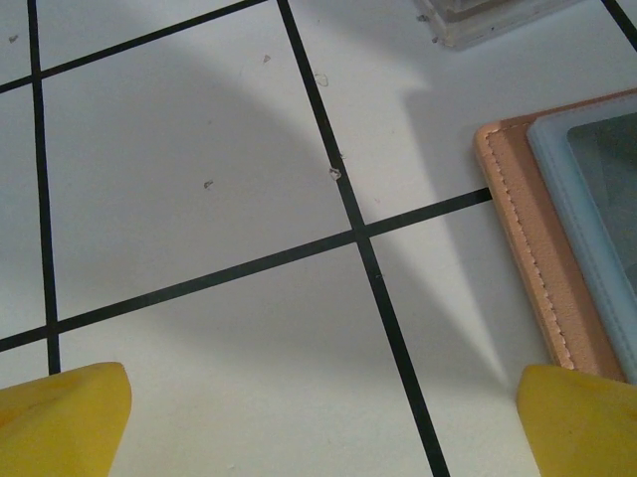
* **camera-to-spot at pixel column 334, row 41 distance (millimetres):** 137
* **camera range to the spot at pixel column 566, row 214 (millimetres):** 100
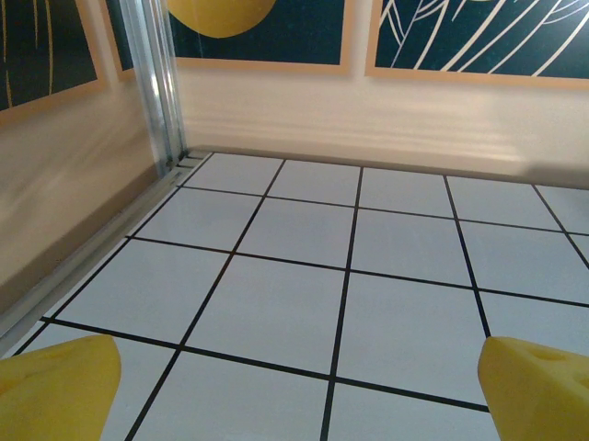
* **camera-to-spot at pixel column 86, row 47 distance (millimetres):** 375
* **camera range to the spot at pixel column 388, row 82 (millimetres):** 436
